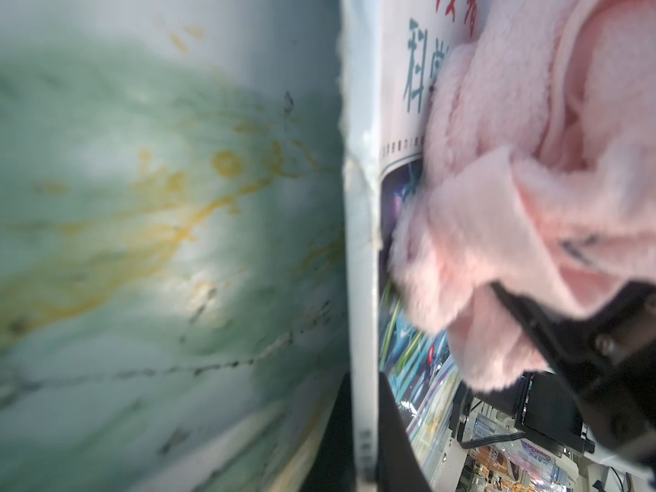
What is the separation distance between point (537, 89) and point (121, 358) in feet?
0.348

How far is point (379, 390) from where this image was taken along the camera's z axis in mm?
82

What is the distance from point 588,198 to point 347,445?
0.076 m

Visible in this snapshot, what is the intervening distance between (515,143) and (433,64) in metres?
0.034

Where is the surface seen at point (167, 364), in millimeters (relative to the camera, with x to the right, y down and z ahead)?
(-26, 18, 50)

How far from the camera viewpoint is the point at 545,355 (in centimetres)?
10.5

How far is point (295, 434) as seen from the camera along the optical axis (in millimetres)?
86

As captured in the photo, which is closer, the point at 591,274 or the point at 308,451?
the point at 591,274

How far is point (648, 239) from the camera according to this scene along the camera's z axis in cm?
5.5

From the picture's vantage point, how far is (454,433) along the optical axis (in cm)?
37.9

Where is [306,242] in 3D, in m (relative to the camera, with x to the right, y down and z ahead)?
(-0.005, -0.001, 0.069)

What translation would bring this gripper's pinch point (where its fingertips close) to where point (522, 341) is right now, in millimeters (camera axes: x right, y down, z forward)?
(73, -7, 15)

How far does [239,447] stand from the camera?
68 mm

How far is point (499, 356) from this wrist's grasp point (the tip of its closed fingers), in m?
0.064

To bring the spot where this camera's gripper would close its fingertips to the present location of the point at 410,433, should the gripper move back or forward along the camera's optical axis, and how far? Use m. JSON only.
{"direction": "forward", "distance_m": 0.089}

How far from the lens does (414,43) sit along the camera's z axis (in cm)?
6.8

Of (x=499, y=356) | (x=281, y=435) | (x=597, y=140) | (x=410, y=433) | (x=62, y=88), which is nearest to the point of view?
(x=62, y=88)

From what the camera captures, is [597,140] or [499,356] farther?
[499,356]

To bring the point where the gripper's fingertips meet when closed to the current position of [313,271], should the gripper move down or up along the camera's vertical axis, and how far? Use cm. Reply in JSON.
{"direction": "up", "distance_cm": 3.9}

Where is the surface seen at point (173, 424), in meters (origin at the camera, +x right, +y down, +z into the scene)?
(-0.027, 0.029, 0.054)

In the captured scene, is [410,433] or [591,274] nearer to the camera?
[591,274]

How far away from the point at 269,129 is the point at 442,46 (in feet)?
0.220

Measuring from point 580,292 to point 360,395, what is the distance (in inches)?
2.72

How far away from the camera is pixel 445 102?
0.085 m

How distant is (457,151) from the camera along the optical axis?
84 millimetres

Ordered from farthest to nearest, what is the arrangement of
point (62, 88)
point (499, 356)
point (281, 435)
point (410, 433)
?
point (410, 433) → point (499, 356) → point (281, 435) → point (62, 88)
